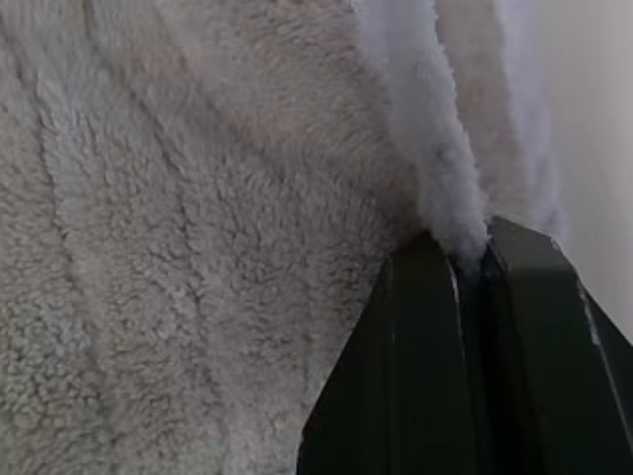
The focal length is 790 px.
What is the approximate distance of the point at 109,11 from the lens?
92 mm

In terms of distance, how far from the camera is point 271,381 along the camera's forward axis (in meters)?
0.09

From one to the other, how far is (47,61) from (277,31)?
0.085 feet

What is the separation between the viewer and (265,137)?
0.307ft

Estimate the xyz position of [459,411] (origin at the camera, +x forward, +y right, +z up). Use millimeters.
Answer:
(63, 12, -14)

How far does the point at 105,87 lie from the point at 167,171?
12 mm

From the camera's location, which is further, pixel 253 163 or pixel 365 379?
pixel 253 163

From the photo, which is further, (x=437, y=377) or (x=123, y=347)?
(x=123, y=347)

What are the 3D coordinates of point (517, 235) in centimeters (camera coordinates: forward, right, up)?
(7.7, 2.0, 0.0)

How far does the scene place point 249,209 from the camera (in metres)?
0.09

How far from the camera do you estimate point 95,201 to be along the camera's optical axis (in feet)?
0.29

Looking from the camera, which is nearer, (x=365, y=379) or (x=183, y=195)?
(x=365, y=379)

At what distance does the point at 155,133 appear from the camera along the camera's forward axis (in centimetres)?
9.2

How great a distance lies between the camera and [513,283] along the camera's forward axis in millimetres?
71

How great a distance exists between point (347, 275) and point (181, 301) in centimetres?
1.9

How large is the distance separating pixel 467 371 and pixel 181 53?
51 millimetres

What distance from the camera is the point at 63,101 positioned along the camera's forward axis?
90 mm

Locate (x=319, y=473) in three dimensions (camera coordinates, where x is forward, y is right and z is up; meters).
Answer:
(0.062, 0.000, -0.018)

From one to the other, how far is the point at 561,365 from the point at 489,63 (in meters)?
0.05

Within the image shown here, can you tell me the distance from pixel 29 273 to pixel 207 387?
0.02m

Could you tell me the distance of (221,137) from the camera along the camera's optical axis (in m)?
0.09
